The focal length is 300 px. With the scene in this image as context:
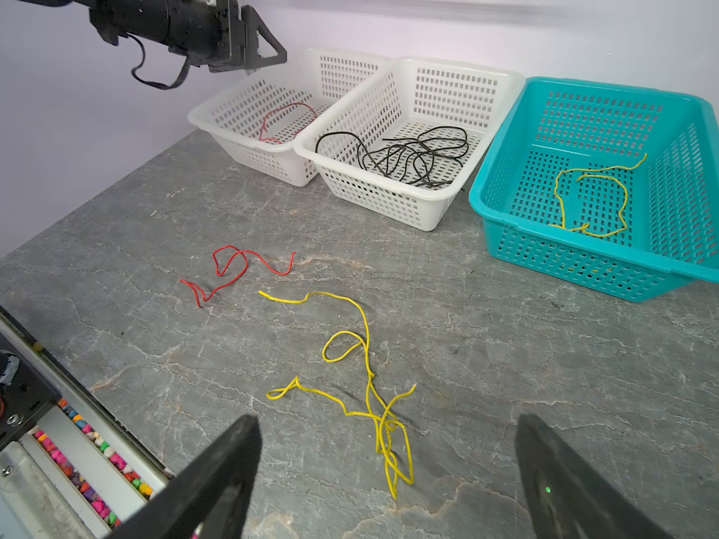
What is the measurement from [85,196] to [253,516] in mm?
705

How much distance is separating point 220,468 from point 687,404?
42.3cm

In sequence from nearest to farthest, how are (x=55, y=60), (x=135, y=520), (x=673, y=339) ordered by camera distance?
(x=135, y=520) < (x=673, y=339) < (x=55, y=60)

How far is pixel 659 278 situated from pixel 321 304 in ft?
1.260

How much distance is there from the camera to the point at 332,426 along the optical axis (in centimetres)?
33.0

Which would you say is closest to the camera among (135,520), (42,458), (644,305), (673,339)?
(135,520)

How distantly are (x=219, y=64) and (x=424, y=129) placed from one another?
0.379 meters

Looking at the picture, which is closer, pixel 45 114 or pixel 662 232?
pixel 662 232

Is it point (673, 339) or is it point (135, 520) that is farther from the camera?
point (673, 339)

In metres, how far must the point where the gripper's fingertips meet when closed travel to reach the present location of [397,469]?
0.237

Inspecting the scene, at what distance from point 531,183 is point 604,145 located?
0.483 ft

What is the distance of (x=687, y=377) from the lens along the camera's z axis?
292mm

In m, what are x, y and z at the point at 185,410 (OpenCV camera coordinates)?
(-0.194, 0.149, 0.368)

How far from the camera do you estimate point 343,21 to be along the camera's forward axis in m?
0.659

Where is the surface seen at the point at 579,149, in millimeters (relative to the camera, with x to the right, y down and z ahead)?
(395, -202, 502)

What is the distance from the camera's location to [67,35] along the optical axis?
58.6 cm

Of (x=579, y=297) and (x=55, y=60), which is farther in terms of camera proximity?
(x=55, y=60)

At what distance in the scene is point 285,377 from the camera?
0.369 meters

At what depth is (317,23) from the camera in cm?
69.6

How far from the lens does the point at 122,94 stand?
2.229ft

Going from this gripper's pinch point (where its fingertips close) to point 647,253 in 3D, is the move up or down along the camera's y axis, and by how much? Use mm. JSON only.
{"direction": "up", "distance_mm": 62}

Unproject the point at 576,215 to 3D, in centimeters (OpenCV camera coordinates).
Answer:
(33.3, -7.7, 43.1)

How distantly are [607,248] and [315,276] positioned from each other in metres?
0.352

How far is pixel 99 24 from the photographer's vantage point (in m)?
0.322

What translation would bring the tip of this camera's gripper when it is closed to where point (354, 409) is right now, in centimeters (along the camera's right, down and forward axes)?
(-1.2, 9.4, 23.8)

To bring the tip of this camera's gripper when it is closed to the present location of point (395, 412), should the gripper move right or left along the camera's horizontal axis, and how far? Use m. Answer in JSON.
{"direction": "right", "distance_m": 0.032}

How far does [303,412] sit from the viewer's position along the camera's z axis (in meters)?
0.343
